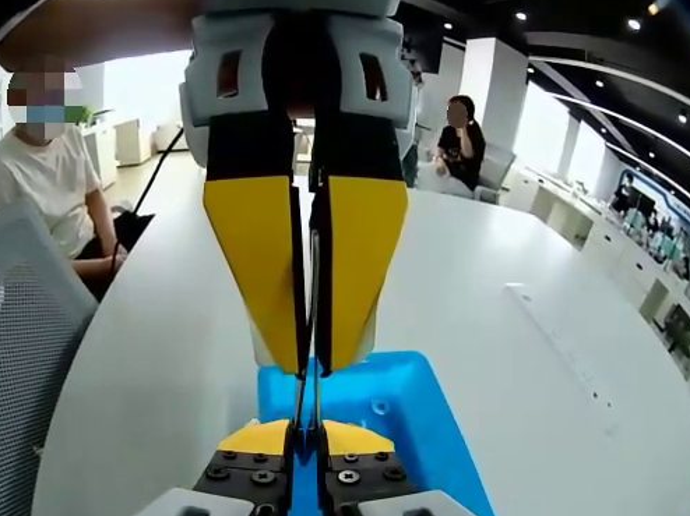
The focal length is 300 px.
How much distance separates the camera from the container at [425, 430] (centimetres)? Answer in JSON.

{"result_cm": 17.9}

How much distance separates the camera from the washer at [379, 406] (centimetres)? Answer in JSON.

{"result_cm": 21.3}

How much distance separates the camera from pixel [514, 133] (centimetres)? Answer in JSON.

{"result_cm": 343.0}

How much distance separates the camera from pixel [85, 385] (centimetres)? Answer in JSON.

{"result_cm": 15.9}

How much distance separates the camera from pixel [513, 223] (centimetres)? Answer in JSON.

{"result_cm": 78.3}

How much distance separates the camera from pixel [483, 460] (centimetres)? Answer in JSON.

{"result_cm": 18.2}

